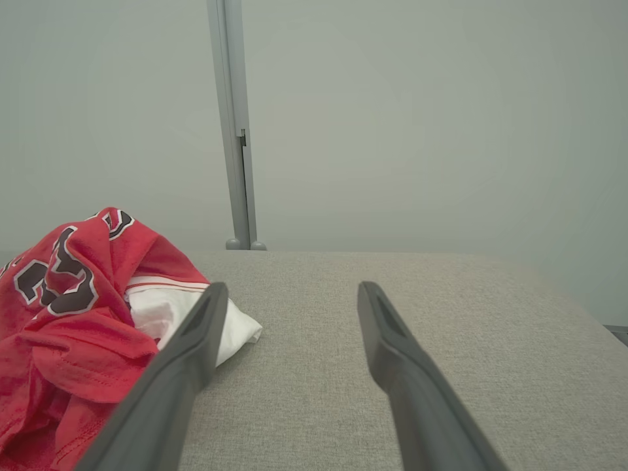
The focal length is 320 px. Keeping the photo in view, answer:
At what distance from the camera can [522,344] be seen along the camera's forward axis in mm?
326

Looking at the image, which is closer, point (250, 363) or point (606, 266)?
point (250, 363)

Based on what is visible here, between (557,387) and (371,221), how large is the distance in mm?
526

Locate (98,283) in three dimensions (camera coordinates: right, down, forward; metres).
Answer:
(-0.146, 0.032, 0.203)

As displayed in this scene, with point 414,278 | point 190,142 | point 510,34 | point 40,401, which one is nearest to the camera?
point 40,401

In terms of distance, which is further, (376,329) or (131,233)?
(131,233)

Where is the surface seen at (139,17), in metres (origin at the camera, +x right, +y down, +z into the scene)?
(-0.338, -0.422, 0.615)

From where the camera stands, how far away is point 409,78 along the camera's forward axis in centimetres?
64.7

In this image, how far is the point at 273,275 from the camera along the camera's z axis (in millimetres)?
421

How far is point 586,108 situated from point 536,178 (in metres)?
0.145

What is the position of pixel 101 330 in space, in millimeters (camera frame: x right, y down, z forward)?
(-142, 63, 197)

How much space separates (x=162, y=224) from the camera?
0.794 meters

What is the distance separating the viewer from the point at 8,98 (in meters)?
0.665

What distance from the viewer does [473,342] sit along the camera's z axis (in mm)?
323

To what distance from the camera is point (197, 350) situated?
2.97 inches

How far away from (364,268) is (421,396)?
393mm

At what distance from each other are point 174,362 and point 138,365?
162mm

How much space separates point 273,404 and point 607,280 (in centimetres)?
93.1

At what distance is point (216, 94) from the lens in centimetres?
67.7

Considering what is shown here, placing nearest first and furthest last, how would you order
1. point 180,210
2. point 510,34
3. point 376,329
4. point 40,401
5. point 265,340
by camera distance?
point 376,329, point 40,401, point 265,340, point 510,34, point 180,210

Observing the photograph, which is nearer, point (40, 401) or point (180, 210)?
point (40, 401)

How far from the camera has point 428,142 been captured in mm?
695

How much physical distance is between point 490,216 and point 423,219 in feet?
0.476
